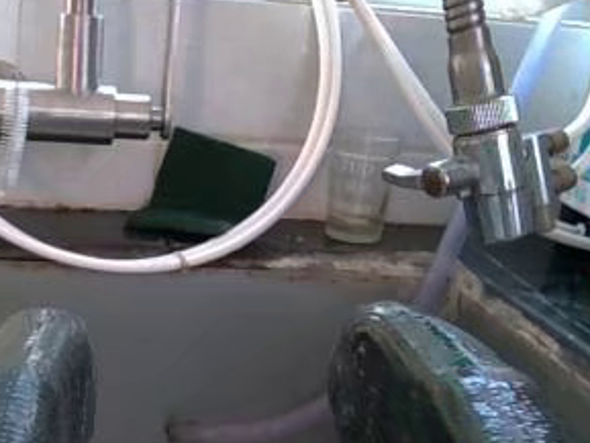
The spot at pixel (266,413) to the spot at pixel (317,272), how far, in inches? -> 3.3
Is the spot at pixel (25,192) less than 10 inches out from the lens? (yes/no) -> No
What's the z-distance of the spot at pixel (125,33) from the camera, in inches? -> 17.0
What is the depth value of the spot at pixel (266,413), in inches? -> 17.7
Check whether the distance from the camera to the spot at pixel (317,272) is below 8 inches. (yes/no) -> No
